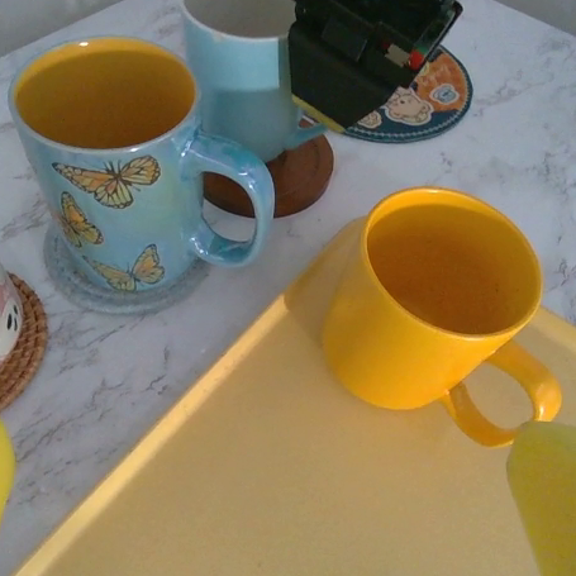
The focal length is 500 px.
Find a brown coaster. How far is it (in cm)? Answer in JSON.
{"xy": [289, 184], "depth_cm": 35.7}
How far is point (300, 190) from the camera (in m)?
0.356
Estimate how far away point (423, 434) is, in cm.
27.0
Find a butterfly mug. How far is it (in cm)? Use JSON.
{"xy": [110, 156], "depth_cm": 20.5}
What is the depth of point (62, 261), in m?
0.311
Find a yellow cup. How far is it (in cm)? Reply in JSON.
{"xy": [428, 301], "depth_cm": 29.4}
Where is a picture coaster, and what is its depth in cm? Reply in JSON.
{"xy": [424, 95], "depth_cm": 43.5}
